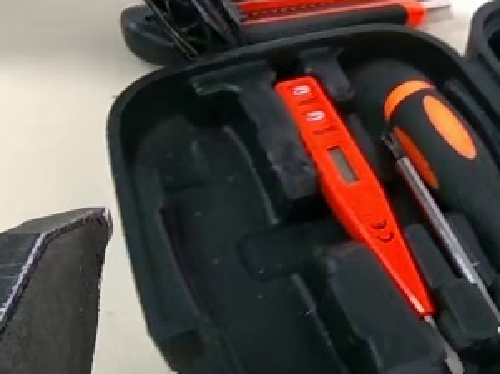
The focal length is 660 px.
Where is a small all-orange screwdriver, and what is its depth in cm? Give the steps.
Position in the image: (343, 175)
Edge pixels: (336, 215), (385, 191)
Size in pixels = √((385 - 336)² + (215 - 191)²) = 55 px
Physical size ≈ 1.9 cm
Distance = focal length · physical size / size in pixels = 660 · 1.9 / 55 = 22.8 cm
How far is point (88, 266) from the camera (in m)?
0.095
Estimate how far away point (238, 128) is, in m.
0.249
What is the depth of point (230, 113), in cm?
25.0
